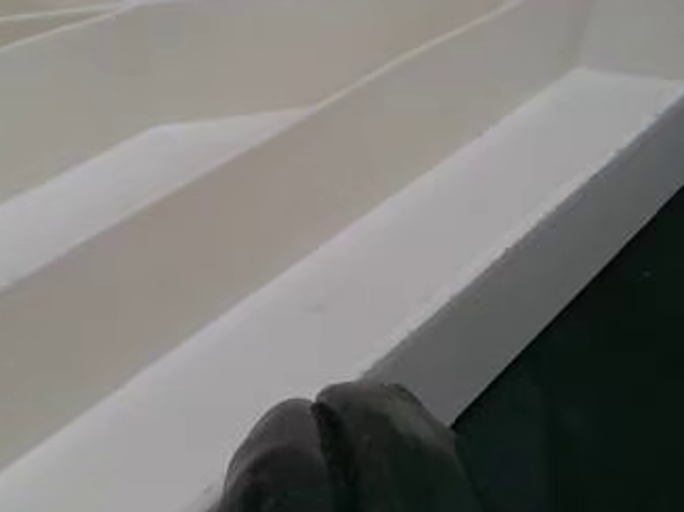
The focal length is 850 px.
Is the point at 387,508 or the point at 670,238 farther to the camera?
the point at 670,238

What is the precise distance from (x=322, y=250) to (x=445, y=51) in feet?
0.164

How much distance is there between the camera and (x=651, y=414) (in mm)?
155

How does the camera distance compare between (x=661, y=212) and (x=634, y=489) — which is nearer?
(x=634, y=489)

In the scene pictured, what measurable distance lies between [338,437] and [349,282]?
87 mm

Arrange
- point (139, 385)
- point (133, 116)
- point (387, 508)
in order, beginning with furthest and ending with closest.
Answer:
1. point (133, 116)
2. point (139, 385)
3. point (387, 508)

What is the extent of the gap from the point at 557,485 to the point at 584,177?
5.3cm

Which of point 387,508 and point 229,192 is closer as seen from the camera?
point 387,508

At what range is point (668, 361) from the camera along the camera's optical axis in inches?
6.54

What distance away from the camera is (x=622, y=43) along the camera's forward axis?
0.766 feet

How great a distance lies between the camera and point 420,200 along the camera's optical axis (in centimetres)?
18.3

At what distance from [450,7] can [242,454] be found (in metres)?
0.166

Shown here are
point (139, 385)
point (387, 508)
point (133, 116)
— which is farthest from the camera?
point (133, 116)

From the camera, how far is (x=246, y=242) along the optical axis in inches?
5.86

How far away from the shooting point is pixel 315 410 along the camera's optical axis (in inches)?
3.31

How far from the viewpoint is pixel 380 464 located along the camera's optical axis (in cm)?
6.9

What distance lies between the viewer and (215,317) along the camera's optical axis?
14.6cm

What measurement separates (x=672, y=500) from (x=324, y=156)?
0.275 feet

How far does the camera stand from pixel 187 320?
0.462 ft

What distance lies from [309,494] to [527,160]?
0.144 m

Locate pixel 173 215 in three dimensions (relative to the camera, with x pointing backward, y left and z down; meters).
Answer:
(-0.134, 0.027, -0.006)

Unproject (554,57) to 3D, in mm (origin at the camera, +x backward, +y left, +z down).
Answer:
(-224, -52, -48)

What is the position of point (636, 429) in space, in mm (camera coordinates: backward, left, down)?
(-152, -51, 31)
